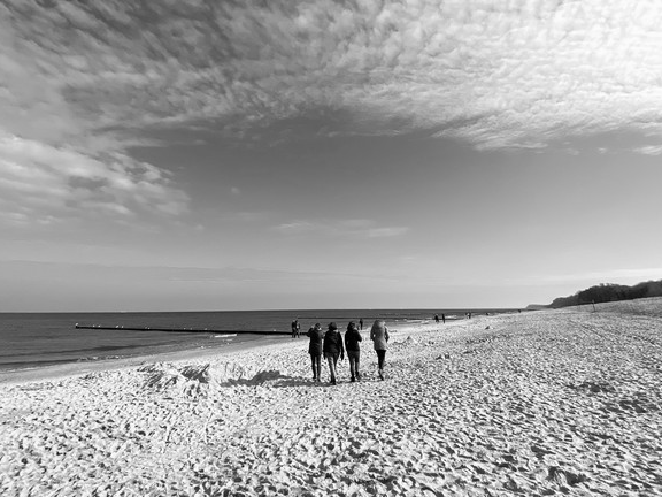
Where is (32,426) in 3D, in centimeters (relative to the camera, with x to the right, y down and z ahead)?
(-752, 449, 969)

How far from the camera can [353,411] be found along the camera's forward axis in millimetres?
10526

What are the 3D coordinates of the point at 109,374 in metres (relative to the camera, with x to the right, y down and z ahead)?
(-10.38, 5.93, 18.09)

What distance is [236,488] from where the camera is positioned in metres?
6.59

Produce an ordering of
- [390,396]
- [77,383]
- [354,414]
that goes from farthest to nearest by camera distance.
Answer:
[77,383] > [390,396] > [354,414]

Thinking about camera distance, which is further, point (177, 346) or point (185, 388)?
point (177, 346)

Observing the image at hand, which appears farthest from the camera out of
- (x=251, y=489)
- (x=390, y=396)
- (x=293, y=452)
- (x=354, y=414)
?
(x=390, y=396)

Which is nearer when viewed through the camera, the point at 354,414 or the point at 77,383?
the point at 354,414

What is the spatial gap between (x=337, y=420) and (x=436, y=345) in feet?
62.9

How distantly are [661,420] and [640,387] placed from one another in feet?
9.19

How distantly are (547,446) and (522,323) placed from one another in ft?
130

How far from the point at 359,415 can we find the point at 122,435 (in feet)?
19.2

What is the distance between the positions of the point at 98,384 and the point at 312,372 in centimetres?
864

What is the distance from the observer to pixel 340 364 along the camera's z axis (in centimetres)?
2031

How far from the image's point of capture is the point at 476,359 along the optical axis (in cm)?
1783

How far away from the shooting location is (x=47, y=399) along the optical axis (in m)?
11.8

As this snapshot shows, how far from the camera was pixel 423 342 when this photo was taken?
101 ft

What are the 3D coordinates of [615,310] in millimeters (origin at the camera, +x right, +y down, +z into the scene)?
(35716, 7825, 49587)

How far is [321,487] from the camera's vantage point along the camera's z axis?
639 centimetres

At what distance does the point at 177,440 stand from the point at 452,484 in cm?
641

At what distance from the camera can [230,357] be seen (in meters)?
29.5

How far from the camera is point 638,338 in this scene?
65.7 feet

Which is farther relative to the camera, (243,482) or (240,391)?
(240,391)
